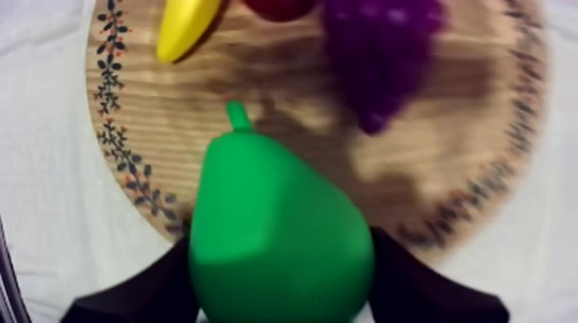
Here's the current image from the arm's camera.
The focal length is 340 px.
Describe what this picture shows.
A dark gripper is around a green pear-shaped toy above a round wooden board with a leafy printed border, where other toy fruits lie on a white cloth background.
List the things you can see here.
Green toy pear, purple toy grapes, yellow banana-like toy, red round object, round wooden board, white cloth, dark gripper fingers
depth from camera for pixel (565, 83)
approx. 18.0 centimeters
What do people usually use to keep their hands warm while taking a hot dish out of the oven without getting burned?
Oven mitts
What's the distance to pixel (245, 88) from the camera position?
approx. 18.5 centimeters
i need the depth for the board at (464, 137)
approx. 18.0 centimeters
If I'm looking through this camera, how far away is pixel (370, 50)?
approx. 14.4 centimeters
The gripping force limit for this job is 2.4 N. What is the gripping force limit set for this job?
2.4 N
